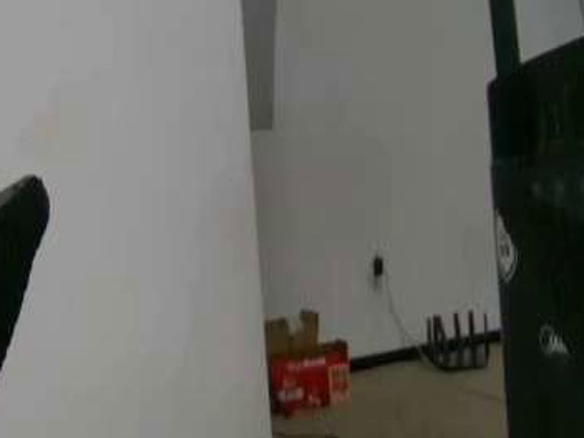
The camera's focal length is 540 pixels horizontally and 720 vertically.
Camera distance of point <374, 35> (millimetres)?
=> 2813 millimetres.
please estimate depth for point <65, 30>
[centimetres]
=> 39.7 centimetres.
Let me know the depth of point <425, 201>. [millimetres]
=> 2831 millimetres.
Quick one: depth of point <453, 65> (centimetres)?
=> 291.1 centimetres.
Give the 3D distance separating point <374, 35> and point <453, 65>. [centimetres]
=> 44.0 centimetres.
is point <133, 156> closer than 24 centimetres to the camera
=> Nope.
